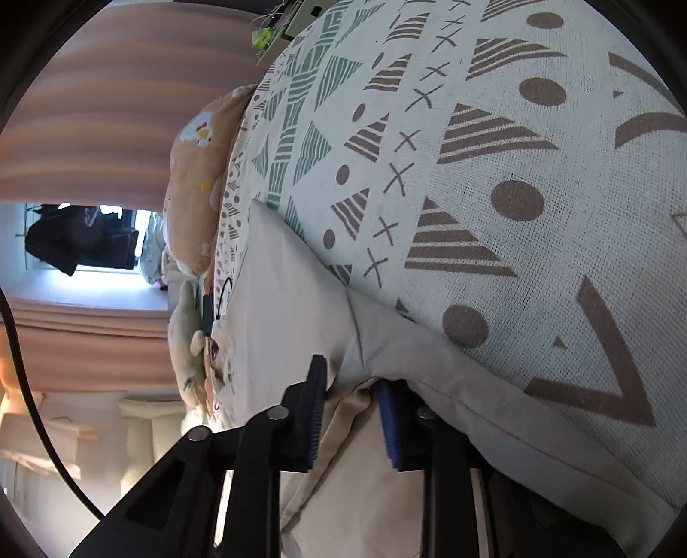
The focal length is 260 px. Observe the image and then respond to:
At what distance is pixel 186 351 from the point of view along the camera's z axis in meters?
1.077

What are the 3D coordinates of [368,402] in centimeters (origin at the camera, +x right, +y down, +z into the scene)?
(1.0, 5.1, 11.8)

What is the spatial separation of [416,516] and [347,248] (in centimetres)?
15.1

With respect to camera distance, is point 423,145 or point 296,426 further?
point 423,145

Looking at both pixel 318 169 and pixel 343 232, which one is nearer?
pixel 343 232

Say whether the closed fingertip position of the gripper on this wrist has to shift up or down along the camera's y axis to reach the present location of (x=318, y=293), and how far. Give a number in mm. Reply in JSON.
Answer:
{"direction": "up", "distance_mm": 37}

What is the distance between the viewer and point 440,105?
0.091 meters

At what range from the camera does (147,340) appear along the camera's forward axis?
127.0cm

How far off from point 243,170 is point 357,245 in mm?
368

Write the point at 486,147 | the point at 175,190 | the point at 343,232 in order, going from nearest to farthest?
the point at 486,147 → the point at 343,232 → the point at 175,190

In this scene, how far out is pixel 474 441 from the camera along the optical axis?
61 mm

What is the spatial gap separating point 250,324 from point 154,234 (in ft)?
5.857

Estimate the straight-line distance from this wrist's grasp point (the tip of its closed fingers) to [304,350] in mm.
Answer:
57

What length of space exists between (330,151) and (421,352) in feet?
0.546

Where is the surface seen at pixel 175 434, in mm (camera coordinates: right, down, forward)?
(-1121, 905, 1280)

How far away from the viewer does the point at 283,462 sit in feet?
0.214

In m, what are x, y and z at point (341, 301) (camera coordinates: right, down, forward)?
(-0.003, 0.003, 0.129)

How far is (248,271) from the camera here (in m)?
0.339

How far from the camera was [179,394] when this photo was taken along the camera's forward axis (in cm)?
151.9

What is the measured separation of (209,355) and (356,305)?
35.60 inches

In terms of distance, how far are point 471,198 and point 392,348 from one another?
0.201 feet

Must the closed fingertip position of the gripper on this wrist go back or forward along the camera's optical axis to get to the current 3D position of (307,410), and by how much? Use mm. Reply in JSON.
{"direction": "back", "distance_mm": 46}

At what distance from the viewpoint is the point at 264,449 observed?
0.204 ft

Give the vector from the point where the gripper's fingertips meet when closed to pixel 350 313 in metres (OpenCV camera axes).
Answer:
(0.000, -0.028, -0.010)

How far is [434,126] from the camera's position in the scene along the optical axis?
9.4 cm

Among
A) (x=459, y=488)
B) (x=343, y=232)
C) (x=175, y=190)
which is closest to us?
(x=459, y=488)

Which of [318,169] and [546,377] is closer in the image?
[546,377]
